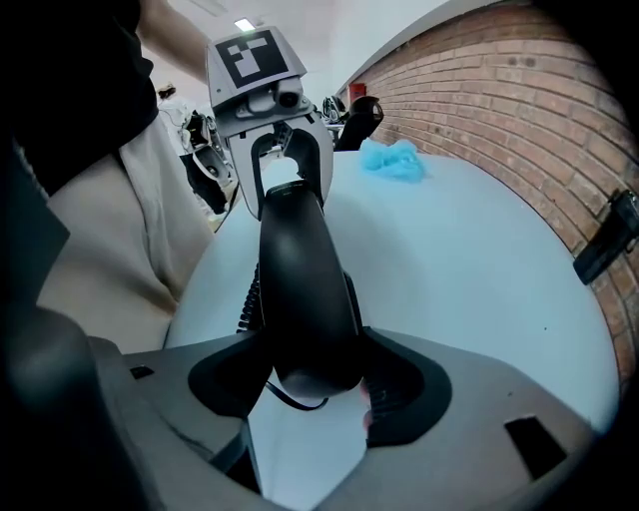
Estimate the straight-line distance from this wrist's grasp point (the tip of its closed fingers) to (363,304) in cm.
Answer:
4.8

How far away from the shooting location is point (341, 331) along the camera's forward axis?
7.4 centimetres

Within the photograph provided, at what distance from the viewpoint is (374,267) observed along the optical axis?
144 mm

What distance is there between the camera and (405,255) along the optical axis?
0.489ft

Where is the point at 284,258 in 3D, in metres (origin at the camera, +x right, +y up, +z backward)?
(-0.023, -0.001, -0.095)

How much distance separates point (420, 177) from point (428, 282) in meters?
0.283

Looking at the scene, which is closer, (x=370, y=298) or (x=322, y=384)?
(x=322, y=384)

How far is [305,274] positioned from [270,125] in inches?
6.25

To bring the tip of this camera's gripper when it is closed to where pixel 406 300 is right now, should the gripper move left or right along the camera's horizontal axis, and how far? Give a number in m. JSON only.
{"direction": "right", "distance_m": 0.082}

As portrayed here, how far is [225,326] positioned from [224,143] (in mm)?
186

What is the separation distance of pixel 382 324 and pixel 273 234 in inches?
4.25

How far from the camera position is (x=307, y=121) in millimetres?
136

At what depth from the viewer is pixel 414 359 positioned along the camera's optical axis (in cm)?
4.5

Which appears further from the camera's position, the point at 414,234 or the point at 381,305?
the point at 414,234

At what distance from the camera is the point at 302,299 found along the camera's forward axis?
7.9 cm

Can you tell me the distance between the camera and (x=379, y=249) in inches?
6.27

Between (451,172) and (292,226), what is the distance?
48.9 centimetres

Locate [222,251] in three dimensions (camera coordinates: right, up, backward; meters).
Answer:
(-0.131, 0.009, -0.184)

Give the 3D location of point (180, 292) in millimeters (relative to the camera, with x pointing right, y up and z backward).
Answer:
(-173, -44, -146)

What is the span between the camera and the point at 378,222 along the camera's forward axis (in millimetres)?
190

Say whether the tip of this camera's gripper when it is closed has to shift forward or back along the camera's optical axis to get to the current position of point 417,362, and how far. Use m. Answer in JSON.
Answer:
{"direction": "back", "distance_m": 0.063}

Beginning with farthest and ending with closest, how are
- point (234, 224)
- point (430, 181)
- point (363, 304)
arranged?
point (430, 181), point (234, 224), point (363, 304)

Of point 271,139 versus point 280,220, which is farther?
point 271,139

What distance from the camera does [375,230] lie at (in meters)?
0.180

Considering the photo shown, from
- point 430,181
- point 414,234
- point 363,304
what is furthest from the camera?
point 430,181

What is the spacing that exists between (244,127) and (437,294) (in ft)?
0.812

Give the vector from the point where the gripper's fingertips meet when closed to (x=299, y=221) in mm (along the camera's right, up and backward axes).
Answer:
(-9, 80, -4)
